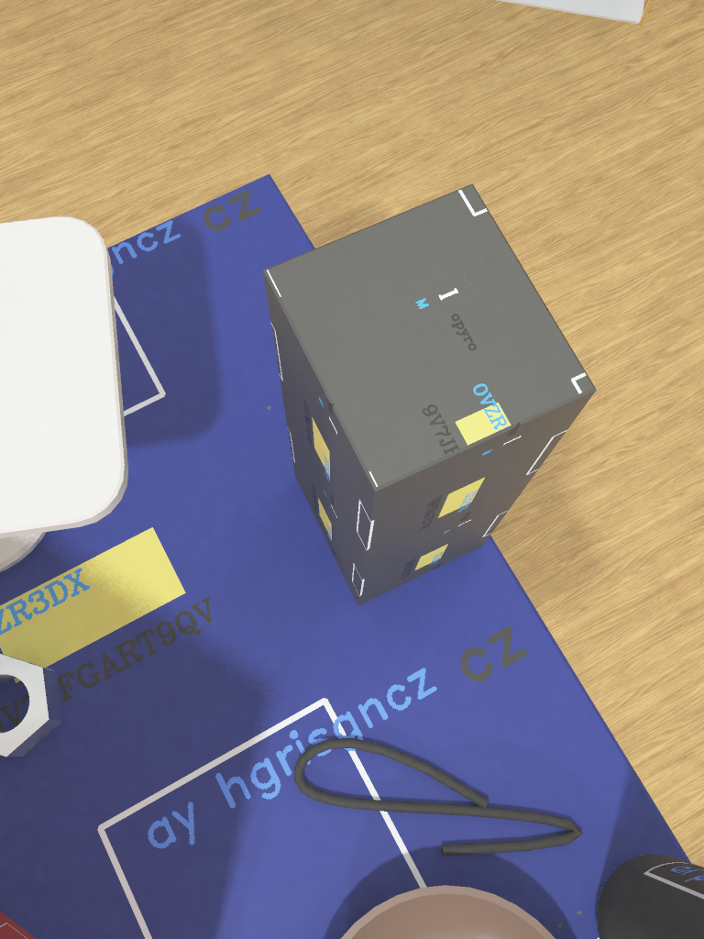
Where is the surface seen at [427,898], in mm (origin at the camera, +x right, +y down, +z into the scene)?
(30, 173, 358)

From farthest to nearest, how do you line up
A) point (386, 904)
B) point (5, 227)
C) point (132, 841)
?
1. point (132, 841)
2. point (386, 904)
3. point (5, 227)

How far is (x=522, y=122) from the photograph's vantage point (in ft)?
5.307

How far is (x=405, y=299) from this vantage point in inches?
9.56

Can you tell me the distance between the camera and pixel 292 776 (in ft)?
1.287

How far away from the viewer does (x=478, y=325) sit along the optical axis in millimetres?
241

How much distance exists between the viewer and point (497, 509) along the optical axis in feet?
1.124

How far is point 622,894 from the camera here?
1.156ft

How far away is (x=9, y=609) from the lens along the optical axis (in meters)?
0.412

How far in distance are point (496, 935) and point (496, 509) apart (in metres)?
0.178

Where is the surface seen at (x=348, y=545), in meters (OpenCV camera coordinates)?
(-0.001, 0.029, 0.339)

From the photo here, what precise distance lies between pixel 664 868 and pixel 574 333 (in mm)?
1237

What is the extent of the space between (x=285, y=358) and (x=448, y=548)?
0.447ft

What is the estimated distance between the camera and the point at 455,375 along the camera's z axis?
236 millimetres

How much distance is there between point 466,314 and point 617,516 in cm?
122.7

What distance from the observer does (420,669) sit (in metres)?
0.407

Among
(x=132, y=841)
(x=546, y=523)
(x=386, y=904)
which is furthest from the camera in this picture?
(x=546, y=523)

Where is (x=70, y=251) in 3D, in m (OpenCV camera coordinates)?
(-0.101, -0.078, 0.317)

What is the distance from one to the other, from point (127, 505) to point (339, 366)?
22.2 centimetres

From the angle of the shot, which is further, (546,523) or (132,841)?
(546,523)

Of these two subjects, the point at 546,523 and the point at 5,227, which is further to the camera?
the point at 546,523

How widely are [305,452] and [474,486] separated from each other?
8.5 centimetres

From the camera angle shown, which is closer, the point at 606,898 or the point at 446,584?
the point at 606,898
